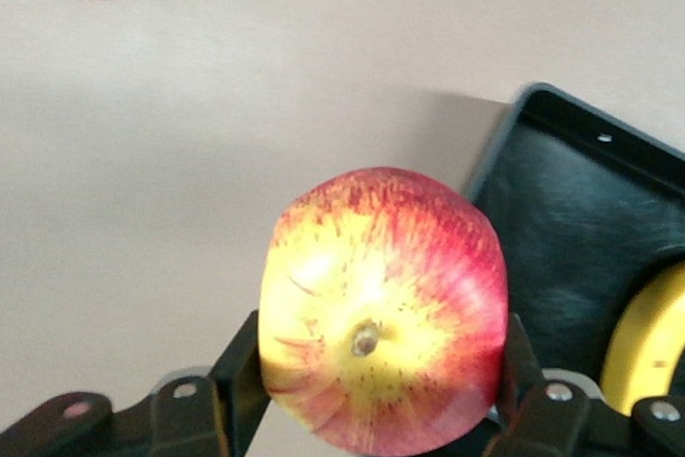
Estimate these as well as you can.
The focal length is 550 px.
> How wide is the apple at <382, 297>, so I know how far to open the claw?
A. 2.3 in
B. 3.7 in
A
> Say which is nearer to the lens: the banana or the apple at <382, 297>.
A. the apple
B. the banana
A
